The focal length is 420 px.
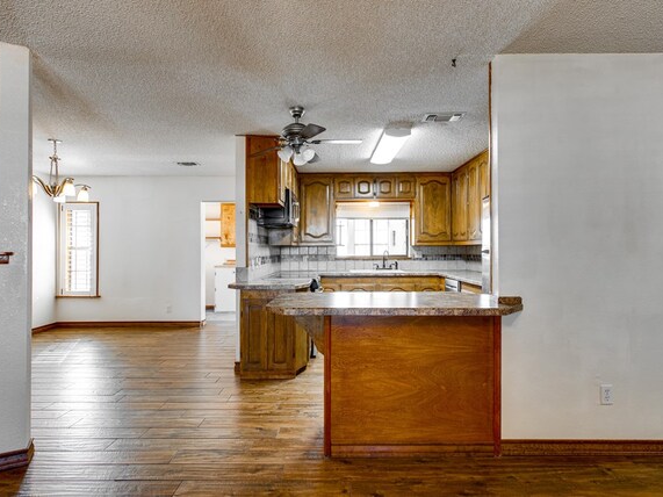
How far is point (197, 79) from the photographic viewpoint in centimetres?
276

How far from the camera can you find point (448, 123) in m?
3.75

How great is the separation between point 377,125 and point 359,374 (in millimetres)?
2286

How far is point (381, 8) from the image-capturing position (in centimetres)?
200

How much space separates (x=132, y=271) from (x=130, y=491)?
495cm

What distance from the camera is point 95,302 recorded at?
21.0 feet

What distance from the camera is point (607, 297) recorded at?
2.50 m

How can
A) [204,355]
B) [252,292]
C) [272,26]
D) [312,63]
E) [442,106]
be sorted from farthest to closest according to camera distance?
[204,355]
[252,292]
[442,106]
[312,63]
[272,26]

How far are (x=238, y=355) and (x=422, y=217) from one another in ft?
10.8

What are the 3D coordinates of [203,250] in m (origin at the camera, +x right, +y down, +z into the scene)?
(-2.04, 0.03, 6.59)

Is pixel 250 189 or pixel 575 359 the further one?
pixel 250 189

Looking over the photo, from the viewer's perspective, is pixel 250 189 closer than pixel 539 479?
No

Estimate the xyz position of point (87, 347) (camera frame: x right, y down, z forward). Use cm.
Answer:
(-304, 124, 509)

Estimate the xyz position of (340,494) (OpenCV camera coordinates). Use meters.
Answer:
(0.04, 1.21, 2.06)

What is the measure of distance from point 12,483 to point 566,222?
336cm

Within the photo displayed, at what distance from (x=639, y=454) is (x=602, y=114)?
1990 mm

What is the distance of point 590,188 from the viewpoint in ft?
8.23

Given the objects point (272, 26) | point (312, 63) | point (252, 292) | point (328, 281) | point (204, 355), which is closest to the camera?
point (272, 26)

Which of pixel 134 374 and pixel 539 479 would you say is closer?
pixel 539 479

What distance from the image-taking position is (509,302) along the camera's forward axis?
2.45 meters

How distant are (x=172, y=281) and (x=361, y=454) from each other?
16.0ft

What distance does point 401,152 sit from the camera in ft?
15.8

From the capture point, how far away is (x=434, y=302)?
8.08 ft
